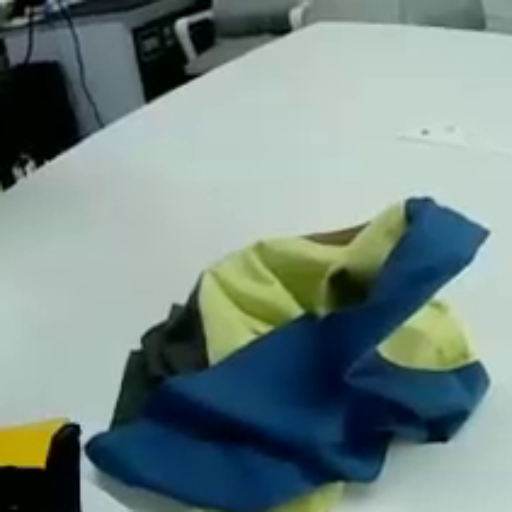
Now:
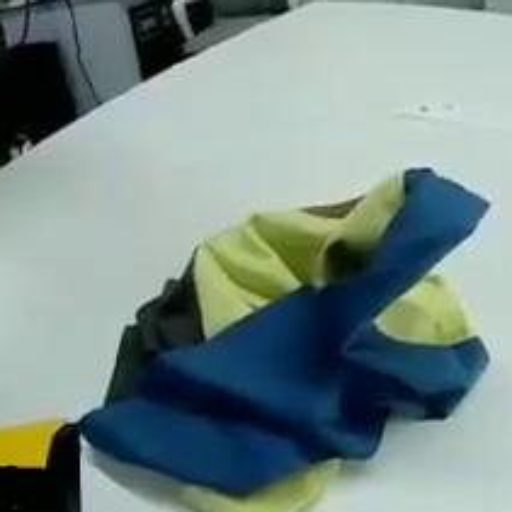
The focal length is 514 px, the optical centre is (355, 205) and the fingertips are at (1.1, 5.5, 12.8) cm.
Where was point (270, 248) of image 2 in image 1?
[273, 275]
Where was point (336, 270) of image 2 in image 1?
[339, 299]
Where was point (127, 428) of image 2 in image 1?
[132, 452]
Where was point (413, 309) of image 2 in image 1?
[416, 335]
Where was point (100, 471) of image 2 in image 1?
[107, 494]
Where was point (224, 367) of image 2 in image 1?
[228, 393]
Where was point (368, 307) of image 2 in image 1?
[371, 334]
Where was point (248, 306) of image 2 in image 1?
[252, 332]
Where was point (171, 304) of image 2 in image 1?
[176, 330]
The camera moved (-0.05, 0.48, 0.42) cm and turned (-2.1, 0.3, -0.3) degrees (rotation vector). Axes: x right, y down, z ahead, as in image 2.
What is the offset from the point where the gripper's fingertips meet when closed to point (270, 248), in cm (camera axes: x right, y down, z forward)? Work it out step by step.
Match in image 1: (273, 275)
Lens distortion: small
With the camera's turn undone = (273, 275) rotated by (2.1, -0.3, 0.3) degrees = (270, 256)
Disparity in y = 256 - 248 = 8 px, too small to triangulate
Estimated depth ≈ 31.9 cm
Right of the camera = (x - centre x) × depth / focal length = (270 - 355) × 31.9 / 514 = -5.3 cm
Down from the camera = (y - centre y) × depth / focal length = (248 - 205) × 31.9 / 514 = 2.7 cm
From the fingertips = (right, down, depth) - fingertips = (-5.3, 2.7, 31.9) - (1.1, 5.5, 12.8) = (-6.4, -2.8, 19.1) cm
Between the fingers? no
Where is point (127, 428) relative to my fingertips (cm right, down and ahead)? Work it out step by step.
Match in image 1: (132, 452)
Lens distortion: too large to triangulate
Estimated depth ≈ 23.9 cm
Right of the camera ≈ -12.3 cm
Down from the camera ≈ 12.1 cm
From the fingertips = (right, down, depth) - fingertips = (-12.3, 12.1, 23.9) - (1.1, 5.5, 12.8) = (-13.4, 6.6, 11.1) cm
Between the fingers? no
